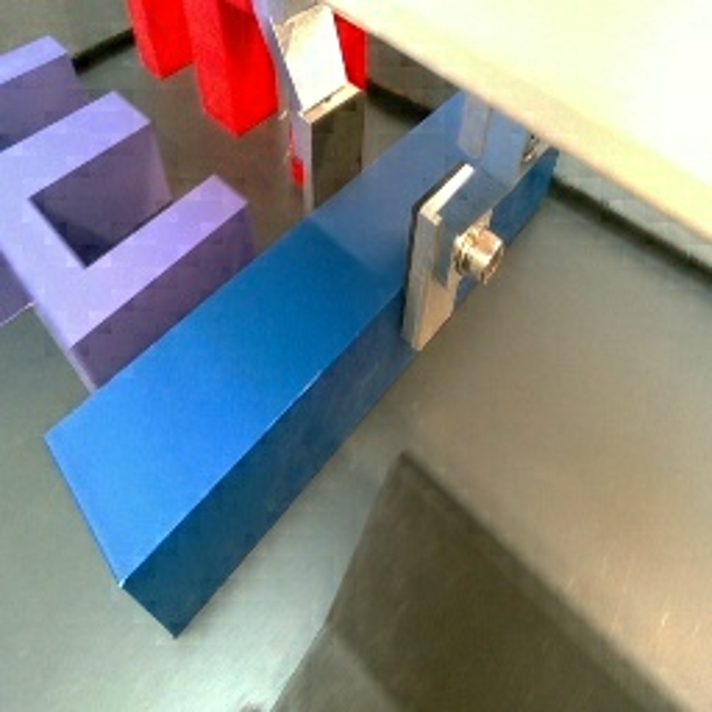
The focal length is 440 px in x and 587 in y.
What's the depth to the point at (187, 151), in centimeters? It's roughly 22.6 centimeters from the lens.
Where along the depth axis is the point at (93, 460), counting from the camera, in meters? Its depth is about 0.109 meters.
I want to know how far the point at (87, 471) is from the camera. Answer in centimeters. The depth is 10.8 centimeters.
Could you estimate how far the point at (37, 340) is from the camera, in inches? 6.5 inches.
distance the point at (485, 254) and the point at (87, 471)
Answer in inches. About 4.4 inches apart.
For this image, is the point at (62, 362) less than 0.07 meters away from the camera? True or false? False
